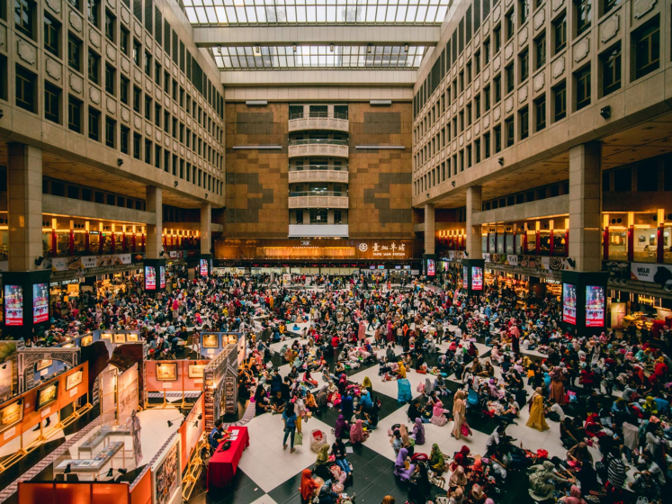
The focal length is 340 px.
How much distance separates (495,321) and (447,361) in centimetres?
761

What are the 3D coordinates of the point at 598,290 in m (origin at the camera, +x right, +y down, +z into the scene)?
(12.18, 1.77, 16.10)

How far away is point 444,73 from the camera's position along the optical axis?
3269 cm

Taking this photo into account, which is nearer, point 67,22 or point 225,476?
point 225,476

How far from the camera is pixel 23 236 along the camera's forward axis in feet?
51.2

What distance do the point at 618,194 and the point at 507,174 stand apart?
21.5ft

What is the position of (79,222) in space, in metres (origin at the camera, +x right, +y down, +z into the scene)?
(-20.64, -2.35, 26.76)

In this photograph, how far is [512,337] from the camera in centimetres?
1654

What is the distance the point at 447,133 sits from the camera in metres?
32.2

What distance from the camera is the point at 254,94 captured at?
4404 centimetres

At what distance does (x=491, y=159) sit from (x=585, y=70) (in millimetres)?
8199

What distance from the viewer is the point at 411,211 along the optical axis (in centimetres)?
4522

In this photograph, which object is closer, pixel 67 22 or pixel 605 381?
pixel 605 381

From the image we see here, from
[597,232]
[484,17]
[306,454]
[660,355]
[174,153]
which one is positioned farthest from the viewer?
[174,153]

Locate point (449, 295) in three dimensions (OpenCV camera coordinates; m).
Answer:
(8.98, 3.47, 27.26)

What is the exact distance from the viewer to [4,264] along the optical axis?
659 inches

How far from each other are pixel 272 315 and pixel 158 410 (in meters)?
11.2

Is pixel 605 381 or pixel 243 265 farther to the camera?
pixel 243 265

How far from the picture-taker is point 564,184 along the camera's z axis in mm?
25961

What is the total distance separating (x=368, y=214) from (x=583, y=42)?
30.5 m

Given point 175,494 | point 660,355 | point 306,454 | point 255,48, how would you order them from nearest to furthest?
point 175,494 → point 306,454 → point 660,355 → point 255,48

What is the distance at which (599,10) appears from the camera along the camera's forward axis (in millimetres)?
14777

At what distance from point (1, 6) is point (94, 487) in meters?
19.7
